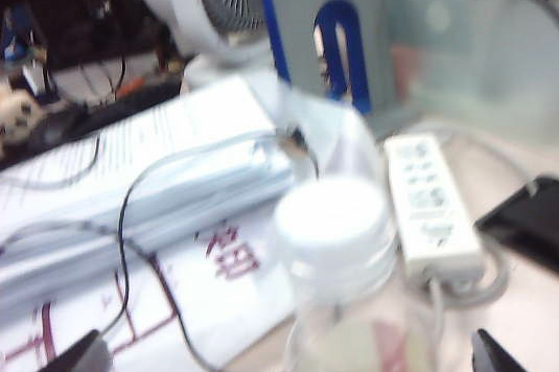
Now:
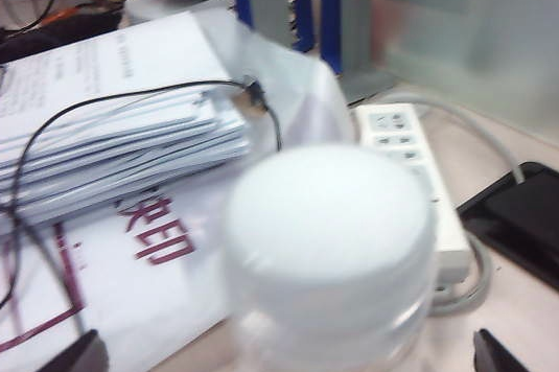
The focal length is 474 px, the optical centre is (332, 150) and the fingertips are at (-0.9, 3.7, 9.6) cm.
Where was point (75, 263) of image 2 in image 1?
[170, 283]
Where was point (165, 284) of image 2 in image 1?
[240, 293]
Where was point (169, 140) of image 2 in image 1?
[233, 183]
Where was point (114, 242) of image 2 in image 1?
[197, 265]
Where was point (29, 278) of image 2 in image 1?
[137, 295]
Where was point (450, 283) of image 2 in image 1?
[471, 279]
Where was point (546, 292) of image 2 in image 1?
out of view
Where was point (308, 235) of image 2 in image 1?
[321, 226]
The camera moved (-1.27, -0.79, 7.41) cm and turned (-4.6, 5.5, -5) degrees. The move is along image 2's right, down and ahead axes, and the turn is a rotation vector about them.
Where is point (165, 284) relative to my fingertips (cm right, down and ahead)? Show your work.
In image 1: (240, 293)
Lens distortion: small
With the camera's turn undone = (240, 293) rotated by (4.6, -5.5, 5) degrees = (184, 245)
Shift in y = 245 - 284 = -39 px
Pixels from centre = 245 - 150 = 95 px
Depth = (focal length * move down - pixels from centre * move ahead) / shift = (474 * (-0.79) - 95 * 7.41) / (-39) = (-374.46 - 703.95) / (-39) = -1078.41 / (-39) = 27.7 cm
Right of the camera = (x - centre x) * depth / focal length = (165 - 332) * 27.7 / 474 = -9.8 cm
Down from the camera = (y - centre y) * depth / focal length = (284 - 150) * 27.7 / 474 = 7.8 cm
Offset = (right, down, depth) - fingertips = (-9.8, 7.8, 27.7) - (-0.9, 3.7, 9.6) = (-8.9, 4.1, 18.1) cm
Would closing now pinch that exact spot? no
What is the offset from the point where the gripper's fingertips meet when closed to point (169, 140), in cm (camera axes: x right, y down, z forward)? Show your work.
In image 1: (233, 183)
Lens distortion: small
With the camera's turn undone = (233, 183) rotated by (4.6, -5.5, 5) degrees = (184, 134)
Shift in x = 184 - 169 = 15 px
Pixels from centre = 184 - 332 = -148 px
Depth = (focal length * move right - pixels from centre * move ahead) / shift = (474 * (-1.27) - (-148) * 7.41) / 15 = (-601.98 - (-1096.68)) / 15 = 494.7 / 15 = 33.0 cm
Right of the camera = (x - centre x) * depth / focal length = (169 - 332) * 33.0 / 474 = -11.3 cm
Down from the camera = (y - centre y) * depth / focal length = (140 - 150) * 33.0 / 474 = -0.7 cm
Offset = (right, down, depth) - fingertips = (-11.3, -0.7, 33.0) - (-0.9, 3.7, 9.6) = (-10.4, -4.4, 23.4) cm
Would closing now pinch that exact spot? no
